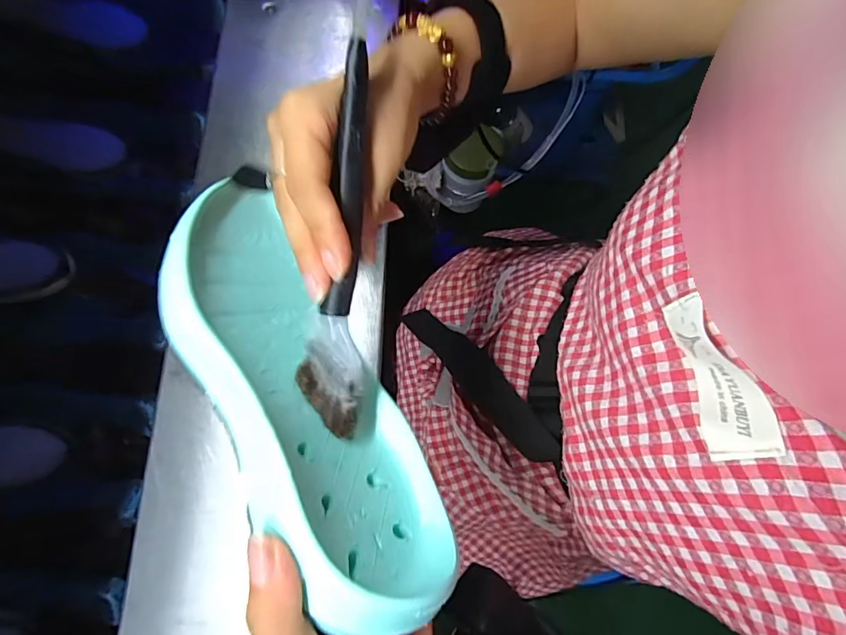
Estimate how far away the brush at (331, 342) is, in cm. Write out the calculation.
Edges: (367, 46), (321, 419)
True span parallel to the image plane ~ 17.0 cm
Span in the image = sqrt((367 - 321)**2 + (419 - 46)**2) = 376 px
Focal length ~ 460 px
Depth = focal length * true span / span in the image = 460 * 17.0 / 376 = 20.8 cm
